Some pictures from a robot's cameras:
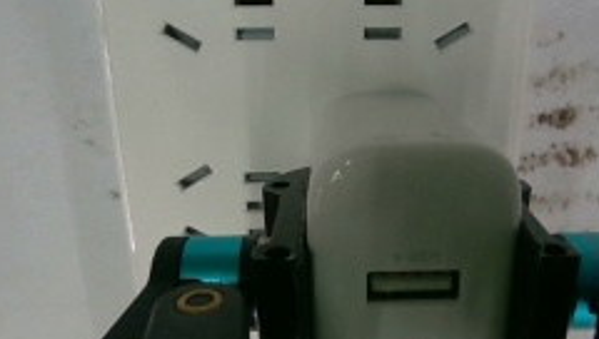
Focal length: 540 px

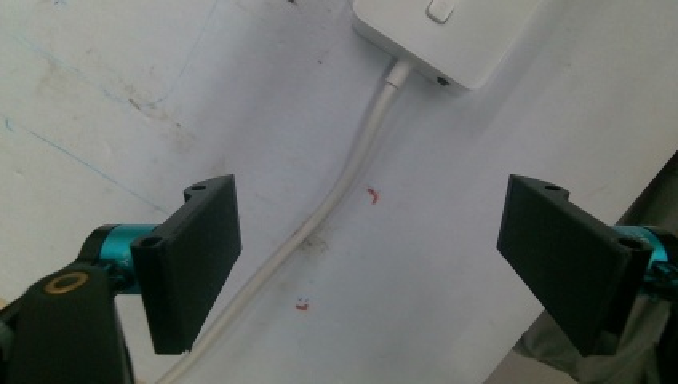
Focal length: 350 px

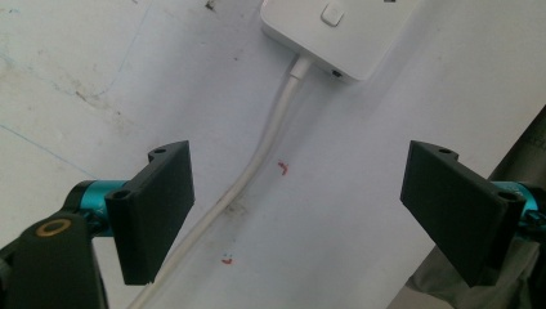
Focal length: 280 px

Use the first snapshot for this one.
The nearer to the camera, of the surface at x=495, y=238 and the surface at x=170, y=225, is the surface at x=495, y=238.
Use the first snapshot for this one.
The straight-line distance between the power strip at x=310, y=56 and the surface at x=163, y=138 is 0.035 m.
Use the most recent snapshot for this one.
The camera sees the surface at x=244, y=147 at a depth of 0.226 m.
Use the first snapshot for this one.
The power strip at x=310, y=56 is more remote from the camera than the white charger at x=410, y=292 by 0.030 m.
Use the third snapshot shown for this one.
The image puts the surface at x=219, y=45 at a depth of 0.214 m.
